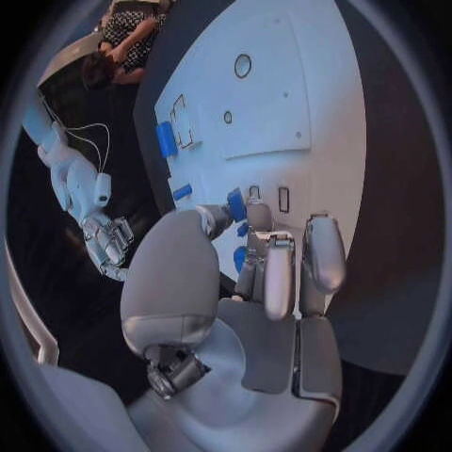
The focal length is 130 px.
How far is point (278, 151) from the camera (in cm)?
11.3
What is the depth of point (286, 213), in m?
0.13
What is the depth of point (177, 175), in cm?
28.3
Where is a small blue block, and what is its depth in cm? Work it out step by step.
Pixel: (165, 136)
Opposite edges: (162, 122), (170, 154)
Size in pixels = sqrt((170 - 162)**2 + (154 - 122)**2) = 33 px
Physical size ~ 5.9 cm
Distance = focal length * physical size / size in pixels = 130 * 5.9 / 33 = 23.2 cm
